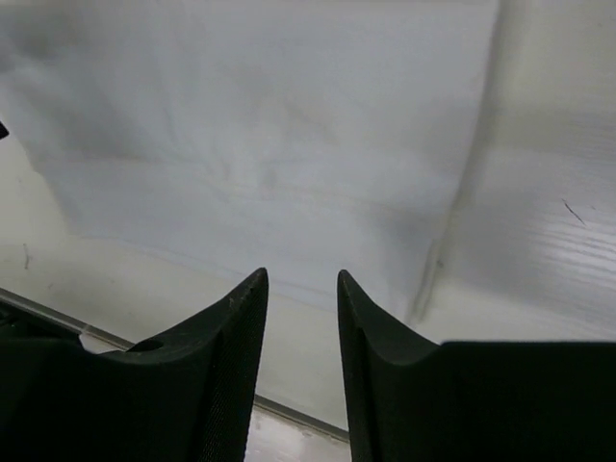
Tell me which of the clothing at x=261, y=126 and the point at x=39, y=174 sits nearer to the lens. The clothing at x=261, y=126.
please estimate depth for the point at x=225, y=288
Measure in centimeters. 30.4 cm.
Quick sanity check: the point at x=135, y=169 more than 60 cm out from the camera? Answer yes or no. No.
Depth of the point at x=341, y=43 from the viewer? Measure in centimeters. 18.7 cm.
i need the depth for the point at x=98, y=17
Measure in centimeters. 23.3 cm.
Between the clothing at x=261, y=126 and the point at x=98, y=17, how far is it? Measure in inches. 4.9 in.
